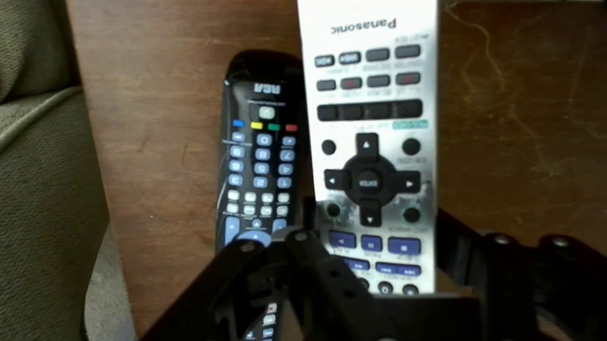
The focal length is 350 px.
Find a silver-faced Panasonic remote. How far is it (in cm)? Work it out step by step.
Location: (370, 39)
Edge pixels: (311, 147), (436, 147)
Apparent span = 436 - 311 = 125 px
True span: about 4.9 cm
Distance = focal length * true span / apparent span = 350 * 4.9 / 125 = 13.7 cm
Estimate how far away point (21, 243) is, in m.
0.254
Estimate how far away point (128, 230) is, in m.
0.235
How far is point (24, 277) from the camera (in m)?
0.248
